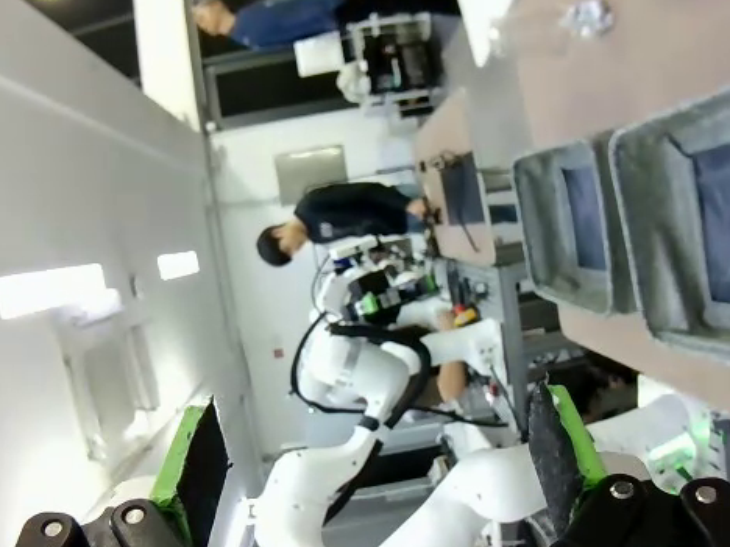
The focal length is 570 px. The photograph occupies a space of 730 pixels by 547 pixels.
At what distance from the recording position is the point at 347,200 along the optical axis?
10.018ft

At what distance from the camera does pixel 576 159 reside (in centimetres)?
79.8

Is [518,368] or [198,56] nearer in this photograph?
[518,368]

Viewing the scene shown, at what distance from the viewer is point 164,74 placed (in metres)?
5.47

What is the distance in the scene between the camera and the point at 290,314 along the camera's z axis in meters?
5.97

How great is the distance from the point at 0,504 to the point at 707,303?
2.27m

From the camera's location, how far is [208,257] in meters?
5.40

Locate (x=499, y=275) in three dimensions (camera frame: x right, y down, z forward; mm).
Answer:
(459, 6, 1914)

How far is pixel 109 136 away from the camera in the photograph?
347.0cm

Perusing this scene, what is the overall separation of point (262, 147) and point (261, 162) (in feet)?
0.56

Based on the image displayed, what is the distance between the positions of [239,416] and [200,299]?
50.30 inches

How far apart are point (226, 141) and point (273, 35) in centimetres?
308.7

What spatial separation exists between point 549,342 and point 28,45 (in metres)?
2.83

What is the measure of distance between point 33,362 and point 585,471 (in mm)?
2612

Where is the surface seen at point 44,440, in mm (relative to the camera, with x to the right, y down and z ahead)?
(-1387, 738, 2150)

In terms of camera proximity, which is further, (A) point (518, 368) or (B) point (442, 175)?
(B) point (442, 175)

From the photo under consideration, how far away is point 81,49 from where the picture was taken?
121.44 inches

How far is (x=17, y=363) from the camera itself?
2.09 metres

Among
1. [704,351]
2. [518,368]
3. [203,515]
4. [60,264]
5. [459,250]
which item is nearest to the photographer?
[203,515]

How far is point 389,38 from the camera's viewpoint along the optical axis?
5.09 meters

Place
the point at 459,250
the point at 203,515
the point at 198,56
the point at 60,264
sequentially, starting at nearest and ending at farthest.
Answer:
the point at 203,515 < the point at 459,250 < the point at 60,264 < the point at 198,56

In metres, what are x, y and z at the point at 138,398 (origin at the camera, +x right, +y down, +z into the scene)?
(-1.378, 0.769, 3.256)

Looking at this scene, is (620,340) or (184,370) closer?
(620,340)
